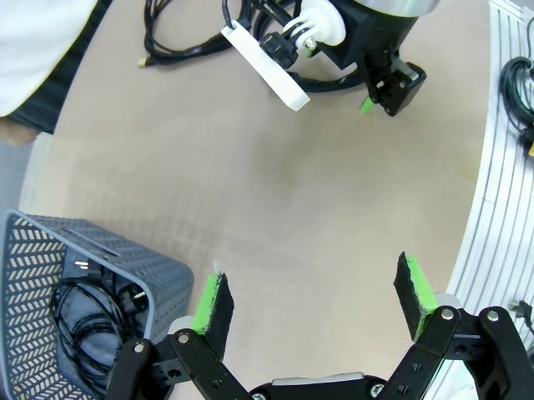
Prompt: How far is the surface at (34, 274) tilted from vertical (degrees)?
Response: 2°.

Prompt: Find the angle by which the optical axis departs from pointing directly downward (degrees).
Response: 7°.

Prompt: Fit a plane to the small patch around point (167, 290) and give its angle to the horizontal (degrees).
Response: 84°.

